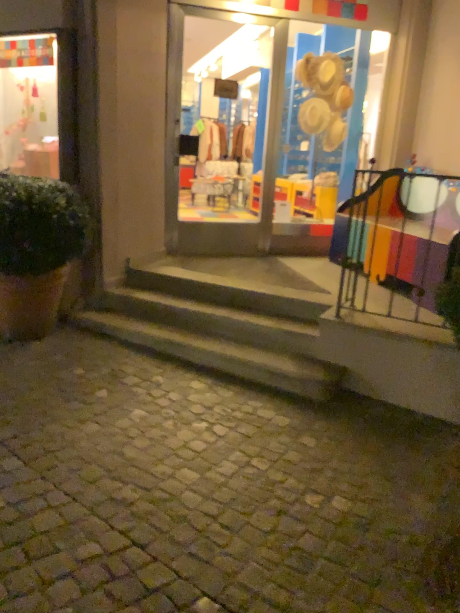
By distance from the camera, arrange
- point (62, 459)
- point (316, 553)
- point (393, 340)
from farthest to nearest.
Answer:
point (393, 340)
point (62, 459)
point (316, 553)

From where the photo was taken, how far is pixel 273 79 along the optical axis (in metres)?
4.63

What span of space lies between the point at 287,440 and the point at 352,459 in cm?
31

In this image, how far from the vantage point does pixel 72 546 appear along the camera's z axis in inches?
68.4

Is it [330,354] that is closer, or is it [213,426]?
[213,426]

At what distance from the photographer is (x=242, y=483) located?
2152 mm

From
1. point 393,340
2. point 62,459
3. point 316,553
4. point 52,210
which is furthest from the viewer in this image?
point 52,210

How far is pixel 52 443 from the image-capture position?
90.6 inches

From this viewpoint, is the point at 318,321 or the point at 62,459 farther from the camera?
the point at 318,321

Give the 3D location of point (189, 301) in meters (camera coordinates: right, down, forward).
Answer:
(-0.29, 0.01, 3.71)

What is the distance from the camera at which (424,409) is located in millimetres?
2863

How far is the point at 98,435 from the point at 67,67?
8.22ft

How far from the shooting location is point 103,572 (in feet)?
5.40

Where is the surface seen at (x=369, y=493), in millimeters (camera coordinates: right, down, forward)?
(589, 815, 2162)

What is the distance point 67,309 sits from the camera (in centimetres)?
372

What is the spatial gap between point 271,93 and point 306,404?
9.87 feet

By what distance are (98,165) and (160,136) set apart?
31.4 inches

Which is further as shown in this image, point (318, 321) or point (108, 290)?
point (108, 290)

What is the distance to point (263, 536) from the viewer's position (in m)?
1.87

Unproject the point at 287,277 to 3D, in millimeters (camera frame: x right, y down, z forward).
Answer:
(461, -173, 4047)

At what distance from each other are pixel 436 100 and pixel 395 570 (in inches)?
155

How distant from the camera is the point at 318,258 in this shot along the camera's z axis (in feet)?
16.1

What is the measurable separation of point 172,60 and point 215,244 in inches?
64.0
